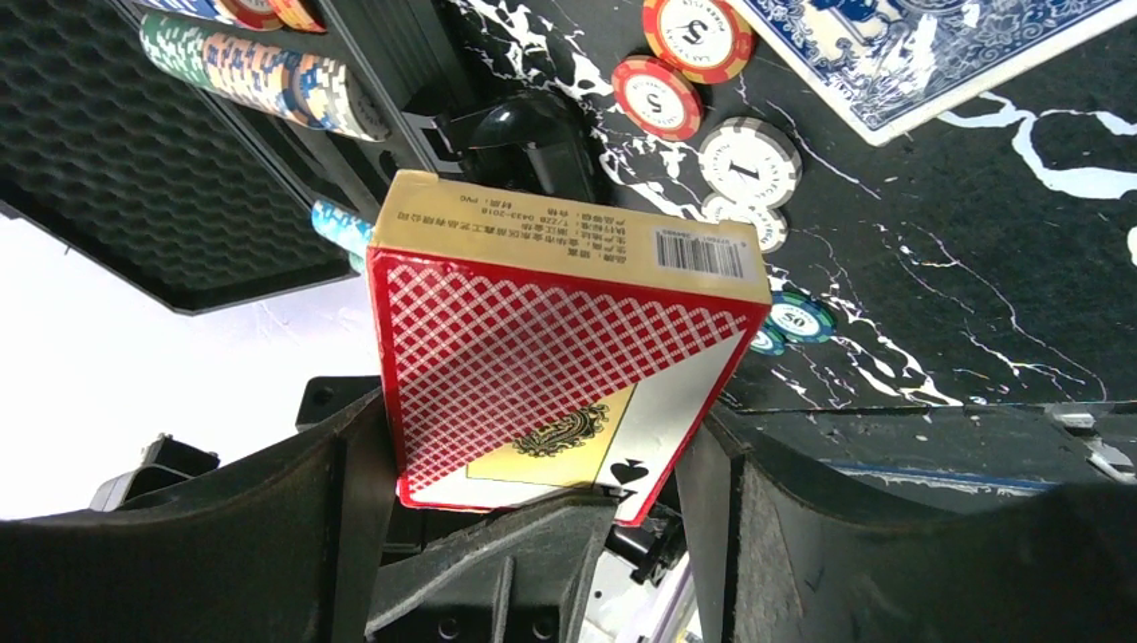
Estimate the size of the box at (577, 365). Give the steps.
Physical size ≈ 6.3 cm
Endpoints: (378, 333), (720, 388)
Size in the image = √((720 − 378)² + (388 − 333)²) = 346 px
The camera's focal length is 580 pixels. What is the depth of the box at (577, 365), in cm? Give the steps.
Depth = focal length × physical size ÷ size in the image = 580 × 6.3 ÷ 346 = 10.6 cm
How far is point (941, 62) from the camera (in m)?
0.14
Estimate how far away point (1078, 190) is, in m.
0.17
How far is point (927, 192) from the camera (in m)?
0.20
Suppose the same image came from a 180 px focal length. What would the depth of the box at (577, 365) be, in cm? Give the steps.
Depth = focal length × physical size ÷ size in the image = 180 × 6.3 ÷ 346 = 3.3 cm
